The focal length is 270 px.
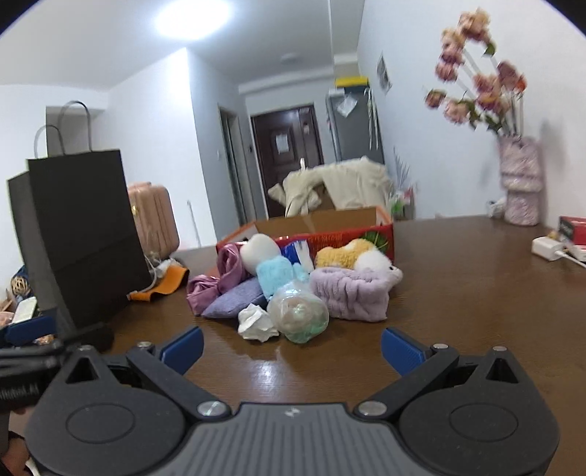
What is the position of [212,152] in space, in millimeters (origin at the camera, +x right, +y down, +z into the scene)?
(-961, -1043, 3104)

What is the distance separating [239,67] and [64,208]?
403.6 centimetres

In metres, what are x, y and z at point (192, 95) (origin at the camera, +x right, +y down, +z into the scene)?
(-1.108, -1.623, 2.627)

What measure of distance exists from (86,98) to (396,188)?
3830mm

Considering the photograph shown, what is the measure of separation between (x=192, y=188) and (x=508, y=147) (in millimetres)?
2882

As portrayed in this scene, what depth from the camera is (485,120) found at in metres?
0.555

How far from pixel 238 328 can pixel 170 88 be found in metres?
3.197

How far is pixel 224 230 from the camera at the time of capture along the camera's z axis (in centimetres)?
320.8

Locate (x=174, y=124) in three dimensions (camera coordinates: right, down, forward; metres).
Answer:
(-1.313, -1.303, 2.677)

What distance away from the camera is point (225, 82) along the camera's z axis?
11.987 feet

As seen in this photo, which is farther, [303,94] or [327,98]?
[303,94]

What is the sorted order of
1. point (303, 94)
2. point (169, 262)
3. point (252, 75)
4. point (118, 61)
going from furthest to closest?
point (303, 94) → point (252, 75) → point (118, 61) → point (169, 262)

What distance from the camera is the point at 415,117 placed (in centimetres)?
154.8

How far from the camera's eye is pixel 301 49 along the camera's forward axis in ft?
10.348

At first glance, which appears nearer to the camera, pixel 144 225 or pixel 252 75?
pixel 144 225

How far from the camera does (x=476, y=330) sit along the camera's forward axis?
0.752 ft

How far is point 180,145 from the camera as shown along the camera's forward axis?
2.736 metres

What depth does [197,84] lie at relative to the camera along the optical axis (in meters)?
2.762

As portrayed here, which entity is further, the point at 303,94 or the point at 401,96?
the point at 303,94

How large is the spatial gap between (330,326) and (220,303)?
0.469ft

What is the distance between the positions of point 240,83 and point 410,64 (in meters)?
3.665

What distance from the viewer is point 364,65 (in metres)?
2.787

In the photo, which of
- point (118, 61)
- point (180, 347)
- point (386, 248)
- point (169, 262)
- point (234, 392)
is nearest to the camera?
point (180, 347)
